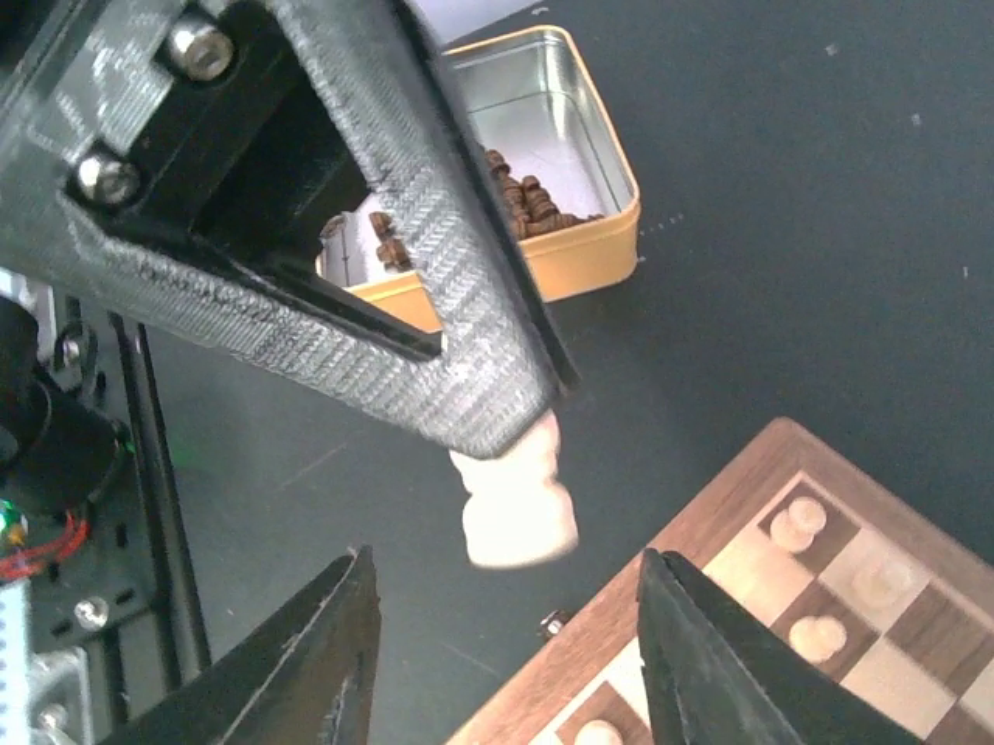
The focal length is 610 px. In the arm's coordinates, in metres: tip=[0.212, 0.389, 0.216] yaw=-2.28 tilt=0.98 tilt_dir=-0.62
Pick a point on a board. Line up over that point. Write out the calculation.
Board: pixel (917, 658)
Where the gripper would land: (508, 585)
Error right in the image ≈ 0.134 m
Error up in the image ≈ 0.002 m
Image right, in the arm's axes = (cos(yaw), sin(yaw)) = (cos(-2.28), sin(-2.28)) = (-0.651, -0.759)
Image up, in the arm's axes = (-sin(yaw), cos(yaw)) = (0.759, -0.651)
Move = error right · image right + error up · image up = 0.134 · (-0.651, -0.759) + 0.002 · (0.759, -0.651) = (-0.086, -0.103) m
Goal = tip + move = (0.212, 0.389) + (-0.086, -0.103) = (0.126, 0.286) m
Distance to move = √((-0.086)² + (-0.103)²) = 0.134 m
Lined up to begin with (within 0.02 m)? 0.134 ≥ 0.02, so no
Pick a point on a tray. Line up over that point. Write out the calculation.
Tray: pixel (536, 109)
Where the gripper would land: (508, 585)
Error right in the image ≈ -0.001 m
Error up in the image ≈ 0.373 m
Image right, in the arm's axes = (cos(yaw), sin(yaw)) = (cos(-2.28), sin(-2.28)) = (-0.651, -0.759)
Image up, in the arm's axes = (-sin(yaw), cos(yaw)) = (0.759, -0.651)
Move = error right · image right + error up · image up = -0.001 · (-0.651, -0.759) + 0.373 · (0.759, -0.651) = (0.284, -0.242) m
Goal = tip + move = (0.212, 0.389) + (0.284, -0.242) = (0.496, 0.147) m
Distance to move = √(0.284² + (-0.242)²) = 0.373 m
Lined up to begin with (within 0.02 m)? 0.373 ≥ 0.02, so no
